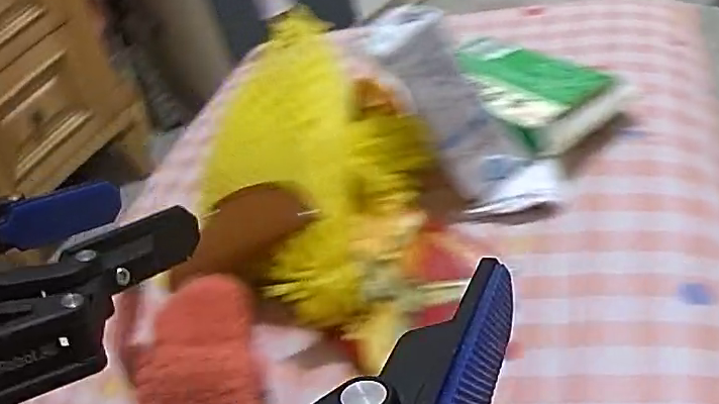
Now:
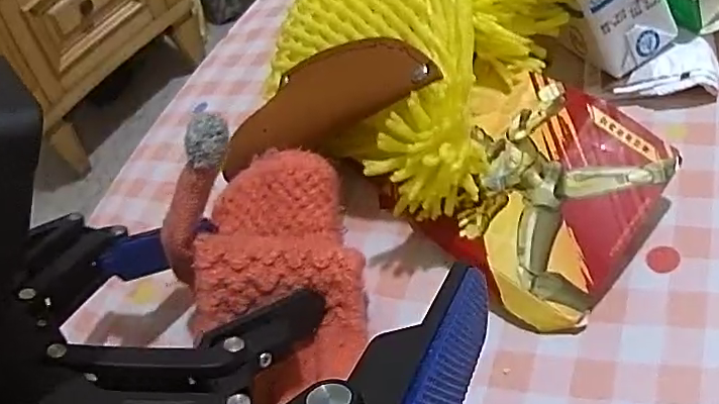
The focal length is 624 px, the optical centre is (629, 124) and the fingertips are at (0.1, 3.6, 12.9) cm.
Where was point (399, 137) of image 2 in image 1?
[293, 266]
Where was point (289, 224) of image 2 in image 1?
[210, 335]
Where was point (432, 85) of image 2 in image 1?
[317, 222]
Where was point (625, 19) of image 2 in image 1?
[474, 152]
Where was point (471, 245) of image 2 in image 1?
[355, 345]
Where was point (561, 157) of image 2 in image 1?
[421, 272]
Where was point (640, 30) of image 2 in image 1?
[487, 160]
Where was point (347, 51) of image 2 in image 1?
[250, 193]
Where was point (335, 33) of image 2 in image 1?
[240, 177]
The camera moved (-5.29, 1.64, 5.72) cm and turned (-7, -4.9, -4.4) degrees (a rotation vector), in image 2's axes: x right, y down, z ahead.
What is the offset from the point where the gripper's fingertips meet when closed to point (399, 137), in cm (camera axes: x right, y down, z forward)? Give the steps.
In image 1: (293, 266)
Lens distortion: too large to triangulate
Depth by eye ~ 21.9 cm
Right of the camera ~ -8.5 cm
Down from the camera ~ 0.5 cm
From the fingertips = (right, down, depth) - fingertips = (-8.5, 0.5, 21.9) - (0.1, 3.6, 12.9) = (-8.6, -3.1, 9.0) cm
Between the fingers? no
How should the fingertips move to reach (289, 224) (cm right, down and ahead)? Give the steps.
In image 1: (210, 335)
Lens distortion: too large to triangulate
Depth by eye ~ 20.9 cm
Right of the camera ~ -12.9 cm
Down from the camera ~ 3.8 cm
From the fingertips = (right, down, depth) - fingertips = (-12.9, 3.8, 20.9) - (0.1, 3.6, 12.9) = (-13.0, 0.2, 8.0) cm
Between the fingers? no
